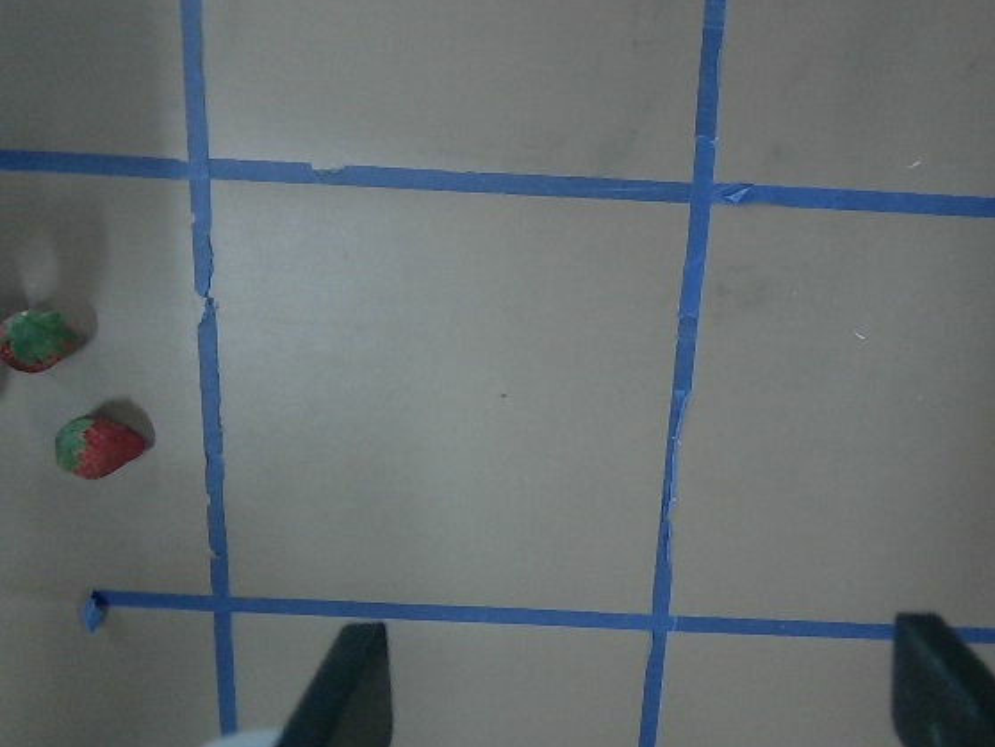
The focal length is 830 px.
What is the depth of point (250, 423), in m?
0.43
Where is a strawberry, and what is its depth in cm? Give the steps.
Position in the image: (97, 444)
Opposite edges: (100, 418), (100, 476)
Span in pixels = 476 − 418 = 58 px
Physical span ≈ 2.9 cm
Depth = focal length × physical span / span in pixels = 830 × 2.9 / 58 = 41.5 cm
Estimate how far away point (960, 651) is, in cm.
12.8
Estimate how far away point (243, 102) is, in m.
0.39
